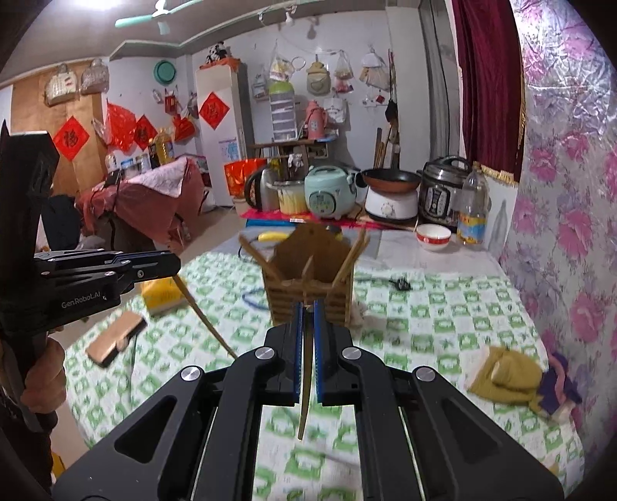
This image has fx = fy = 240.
Input: So how far is point <325, 343> from point <363, 212>? Answer in cm. Spell it out.
Output: ninety-eight centimetres
Input: delta depth point <343, 199> vs point <325, 343>? Answer in cm. Spell it out.
Output: eighty-six centimetres
Input: Which one is farther, camera-wise: point <287, 195> or point <296, 126>?
Output: point <296, 126>
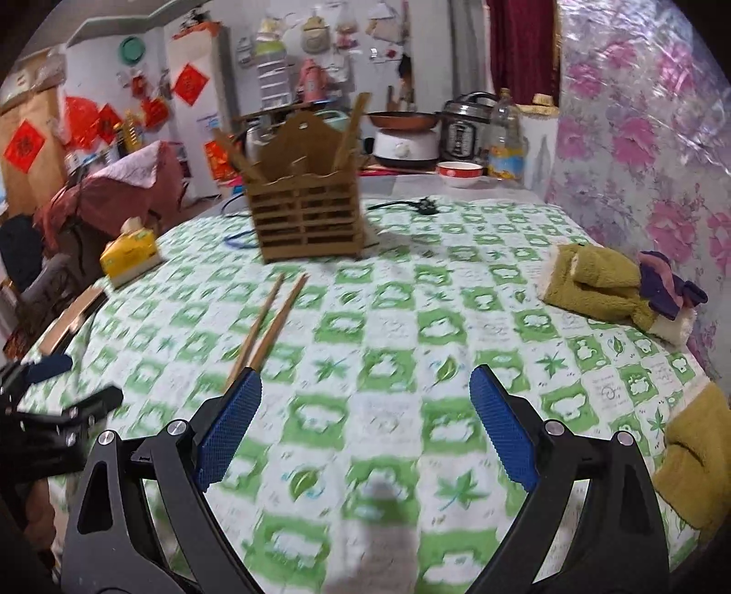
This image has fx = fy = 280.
Input: So how far is point <150, 172> from point <197, 304>? Answer in cm. Spell it out.
Output: one hundred seventy-five centimetres
Input: delta depth point <197, 304> vs point <276, 357>? Answer in cm. Spell it out.
Output: seven centimetres
Input: Which one is farther, camera-wise: point <368, 399> or point <504, 219>?
Output: point <504, 219>
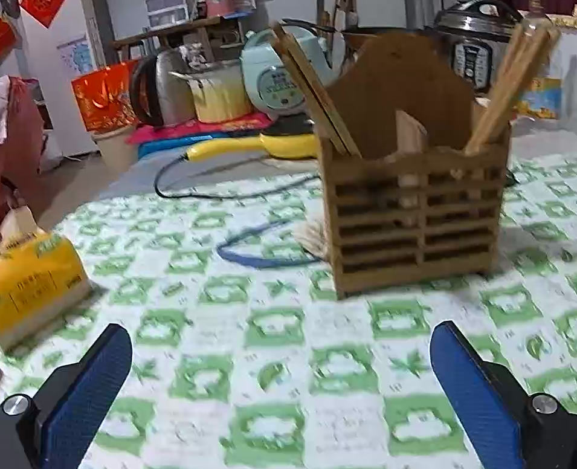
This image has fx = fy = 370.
Input: So how far is point <396, 48> from point <244, 194>? Answer in cm. Spell it out.
Output: thirty centimetres
Input: Which one is farther, camera-wise: point <396, 48> or point <126, 17>?
Output: point <126, 17>
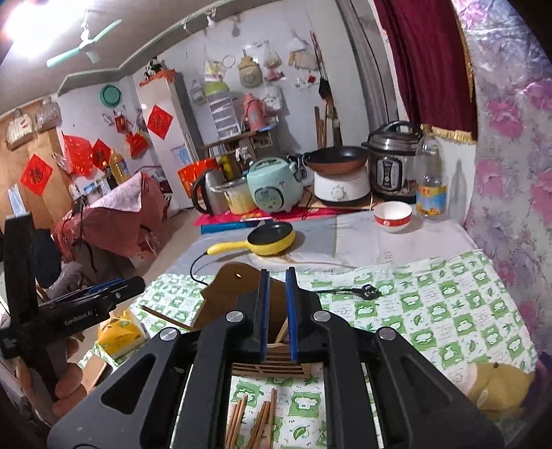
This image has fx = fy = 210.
Input: So how far is point <175, 364> from point <212, 99>? Answer in cm. Spell it out.
Output: two hundred nineteen centimetres
Input: Which one is farther, camera-wise: point <175, 364> or point <157, 297>?
Output: point <157, 297>
